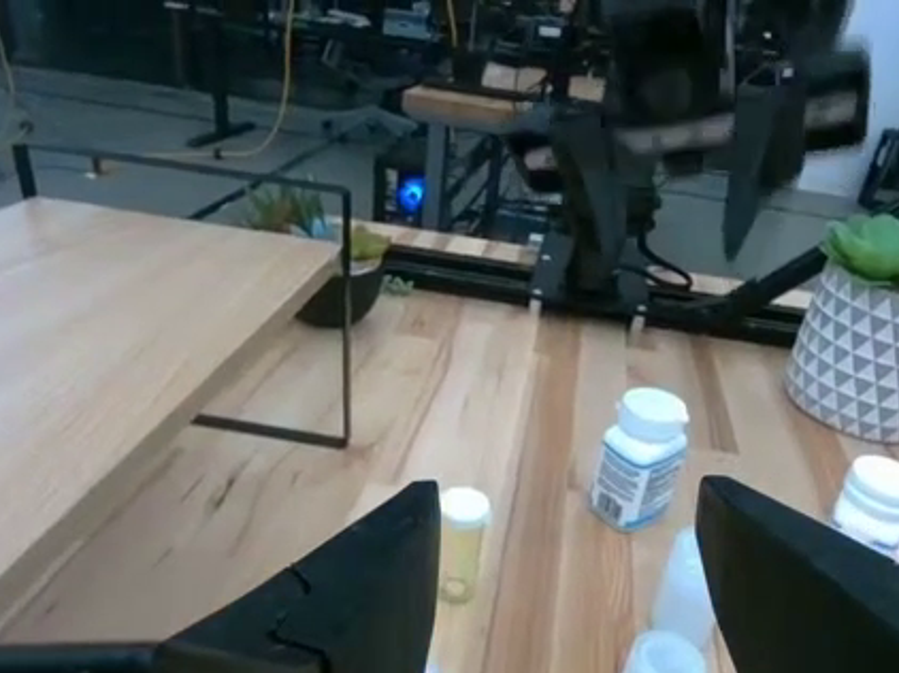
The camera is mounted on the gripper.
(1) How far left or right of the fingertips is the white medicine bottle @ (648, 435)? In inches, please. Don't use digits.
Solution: Right three inches.
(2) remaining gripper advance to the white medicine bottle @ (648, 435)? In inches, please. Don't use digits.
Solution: Eleven inches.
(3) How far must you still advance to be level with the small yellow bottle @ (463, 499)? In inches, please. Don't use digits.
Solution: Nine inches.
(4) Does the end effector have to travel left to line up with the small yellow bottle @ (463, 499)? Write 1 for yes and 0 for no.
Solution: 1
